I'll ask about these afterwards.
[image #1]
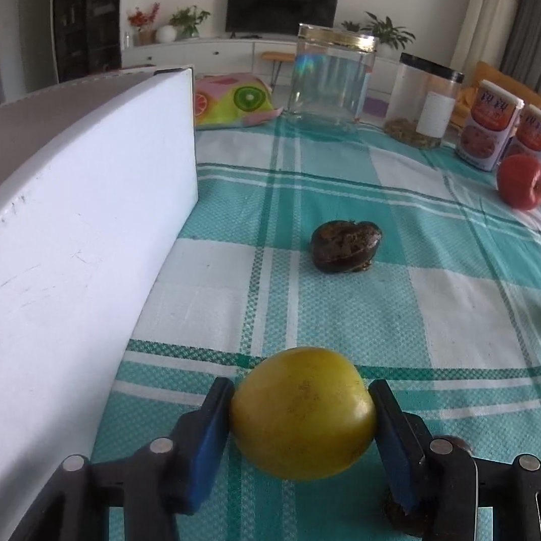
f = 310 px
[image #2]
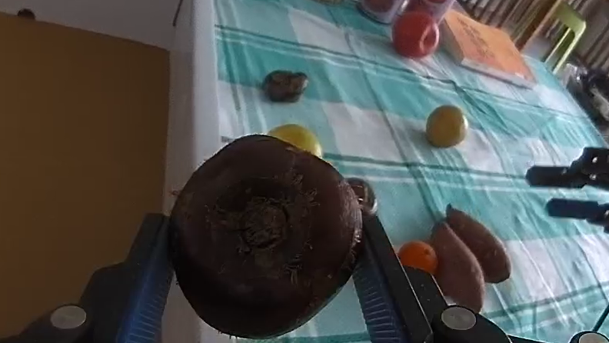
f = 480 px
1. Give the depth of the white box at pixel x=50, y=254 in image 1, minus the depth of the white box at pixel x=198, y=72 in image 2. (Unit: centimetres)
-21.7 centimetres.
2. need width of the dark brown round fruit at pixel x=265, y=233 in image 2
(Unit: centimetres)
4.9 centimetres.
